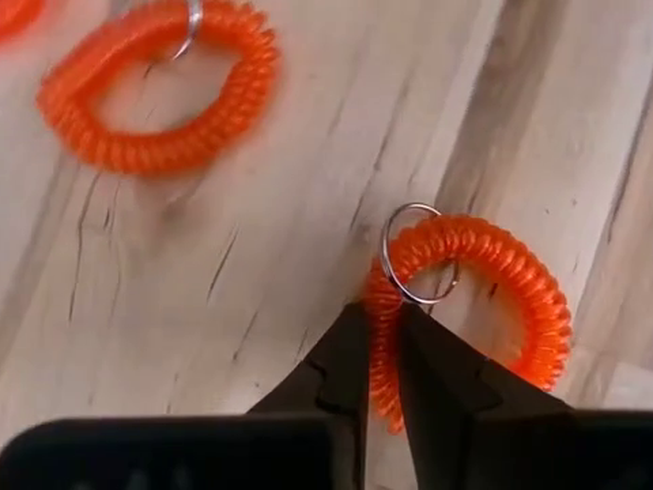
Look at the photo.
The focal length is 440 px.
In terms of distance to the camera, between the point at <607, 225> and the point at <463, 349> the larger belongs to the point at <607, 225>.
From the lens, the point at <391, 451> is about 104 mm away.
The orange-red keychain at <472, 306> lies at roughly 106 mm from the camera.
The depth of the point at <427, 259> is 101 mm.
The distance separating the point at <529, 349> and the orange-red keychain at <472, 306> is roughly 16 mm.
